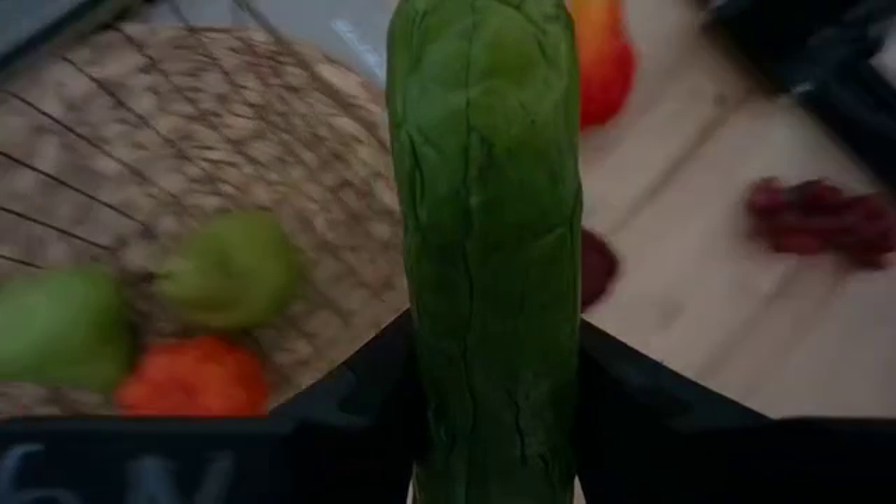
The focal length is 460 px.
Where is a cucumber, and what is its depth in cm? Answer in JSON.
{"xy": [483, 67], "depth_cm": 6.5}
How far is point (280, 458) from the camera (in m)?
0.03
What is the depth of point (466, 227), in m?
0.07
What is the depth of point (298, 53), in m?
0.36
